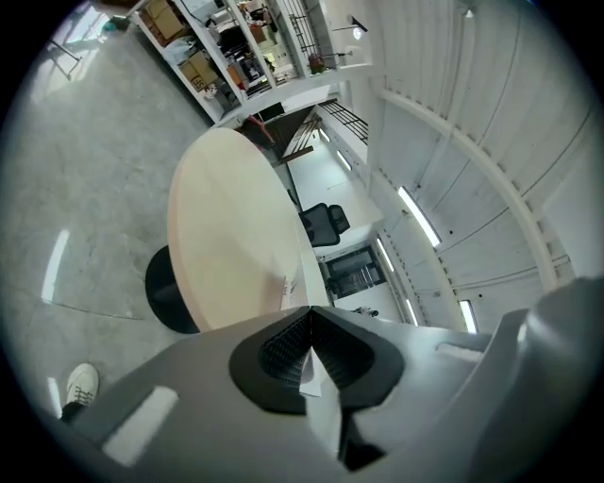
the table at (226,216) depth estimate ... 0.23 m
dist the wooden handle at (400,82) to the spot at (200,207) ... Wooden handle not found
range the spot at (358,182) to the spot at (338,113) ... 3.51 m
